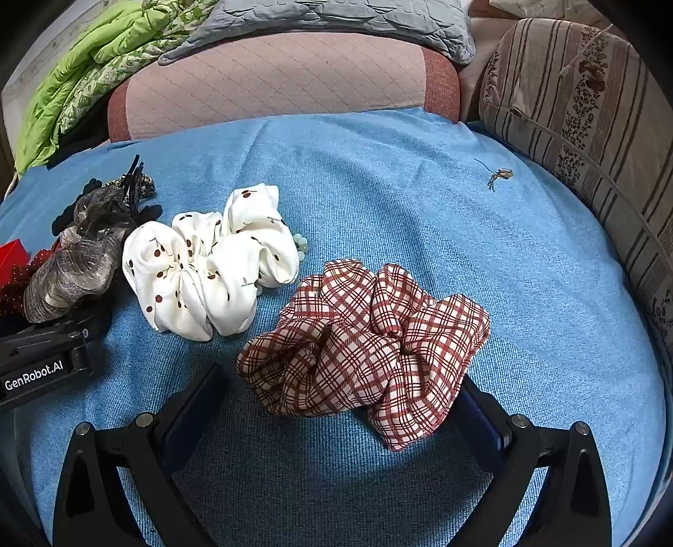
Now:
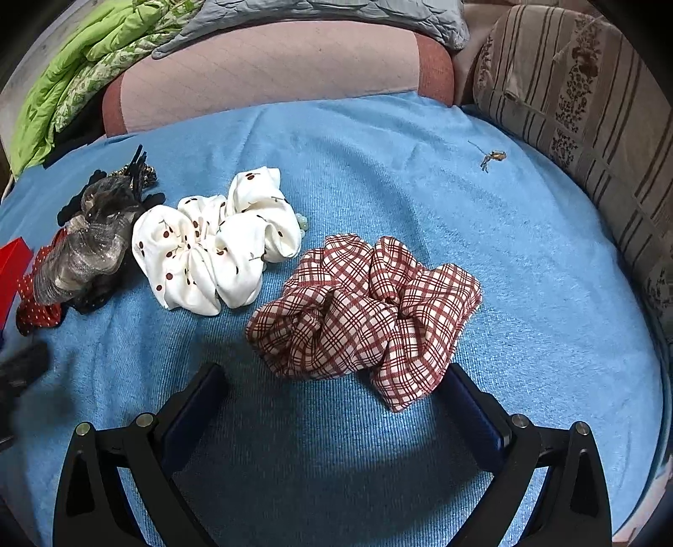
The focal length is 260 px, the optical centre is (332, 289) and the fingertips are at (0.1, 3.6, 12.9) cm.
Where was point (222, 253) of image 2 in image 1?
[214, 277]
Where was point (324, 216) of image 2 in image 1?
[326, 237]
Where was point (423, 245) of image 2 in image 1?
[429, 271]
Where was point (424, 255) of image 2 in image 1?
[430, 281]
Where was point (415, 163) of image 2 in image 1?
[421, 182]
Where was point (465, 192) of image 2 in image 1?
[472, 213]
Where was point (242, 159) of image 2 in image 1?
[242, 172]
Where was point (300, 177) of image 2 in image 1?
[302, 195]
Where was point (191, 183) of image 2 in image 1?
[190, 195]
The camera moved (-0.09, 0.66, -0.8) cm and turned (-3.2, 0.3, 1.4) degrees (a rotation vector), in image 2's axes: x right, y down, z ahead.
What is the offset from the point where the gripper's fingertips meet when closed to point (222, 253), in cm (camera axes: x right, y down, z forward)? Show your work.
Match in image 1: (214, 277)
Lens distortion: too large to triangulate
Depth by eye ~ 10.6 cm
Right of the camera ~ -4.8 cm
Down from the camera ~ -1.6 cm
From the fingertips = (right, down, depth) - fingertips = (-4.8, -1.6, 10.6) - (0.1, 3.6, 12.9) = (-4.9, -5.2, -2.3) cm
Between the fingers? no
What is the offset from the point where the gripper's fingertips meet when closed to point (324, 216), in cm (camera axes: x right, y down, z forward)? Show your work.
Match in image 1: (326, 237)
Lens distortion: small
With the camera's turn undone = (326, 237) rotated by (3.2, -0.3, -1.4) degrees = (323, 222)
Shift in y = 222 - 216 = 6 px, too small to triangulate
Depth by eye ~ 16.6 cm
Right of the camera = (x - centre x) * depth / focal length = (324 - 332) * 16.6 / 260 = -0.5 cm
Down from the camera = (y - centre y) * depth / focal length = (216 - 289) * 16.6 / 260 = -4.7 cm
From the fingertips = (right, down, depth) - fingertips = (-0.5, -4.7, 16.6) - (0.1, 3.6, 12.9) = (-0.6, -8.3, 3.7) cm
Between the fingers? no
